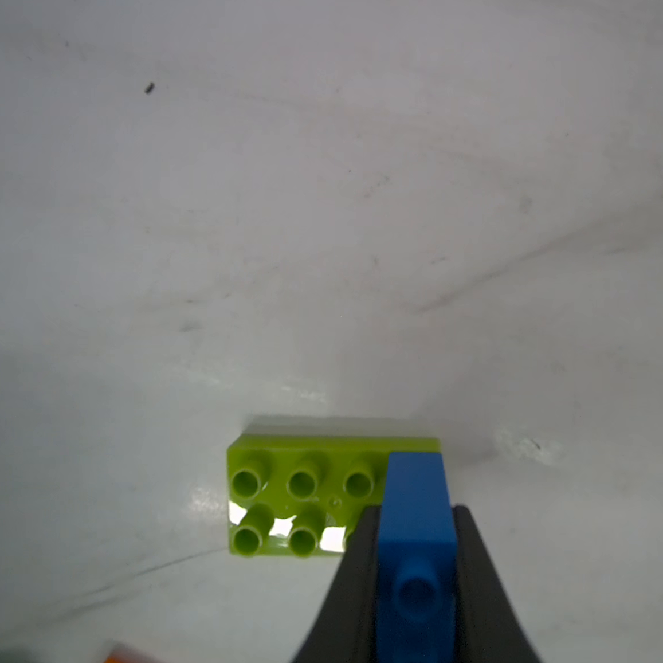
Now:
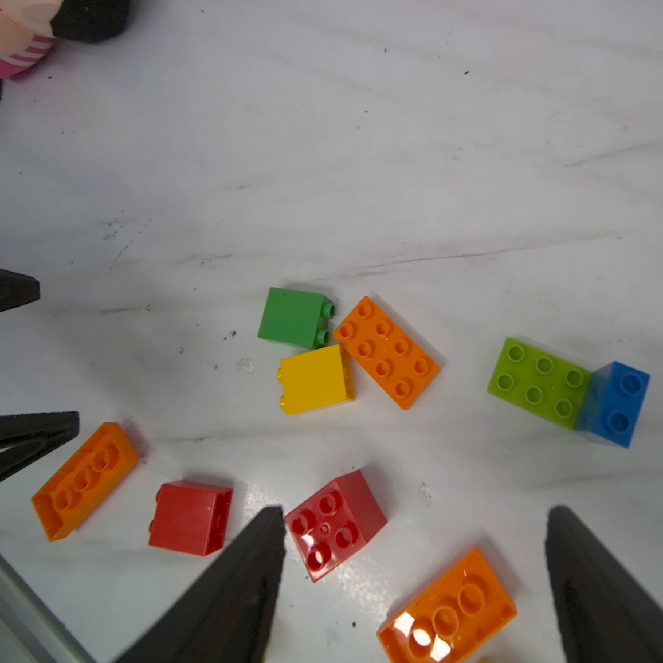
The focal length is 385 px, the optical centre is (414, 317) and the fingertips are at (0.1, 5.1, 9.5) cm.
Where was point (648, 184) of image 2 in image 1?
[577, 320]
